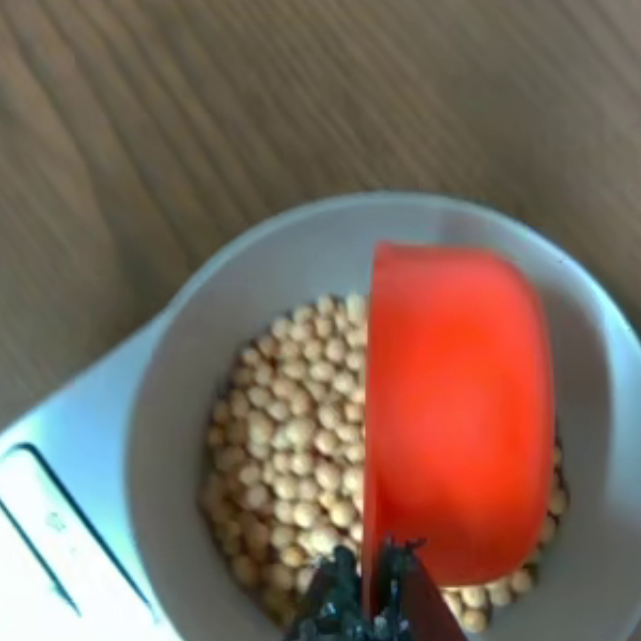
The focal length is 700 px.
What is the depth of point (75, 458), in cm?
20.6
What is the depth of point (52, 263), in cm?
24.1
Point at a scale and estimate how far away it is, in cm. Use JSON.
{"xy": [7, 571], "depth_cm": 20.2}
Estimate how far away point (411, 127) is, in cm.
25.9
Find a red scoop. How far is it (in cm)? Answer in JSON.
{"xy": [458, 357], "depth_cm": 10.9}
